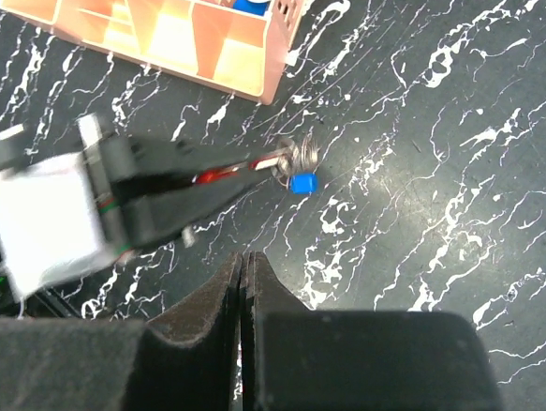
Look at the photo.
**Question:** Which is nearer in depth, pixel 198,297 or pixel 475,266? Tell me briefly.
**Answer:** Pixel 198,297 is the nearer one.

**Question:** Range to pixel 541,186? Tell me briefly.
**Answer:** Maybe 37.4 centimeters.

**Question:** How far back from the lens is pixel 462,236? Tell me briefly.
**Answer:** Pixel 462,236 sits about 39.2 centimeters away.

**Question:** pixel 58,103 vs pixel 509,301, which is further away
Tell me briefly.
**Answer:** Pixel 58,103 is further.

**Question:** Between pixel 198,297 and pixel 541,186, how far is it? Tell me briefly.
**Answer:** approx 40.6 centimeters

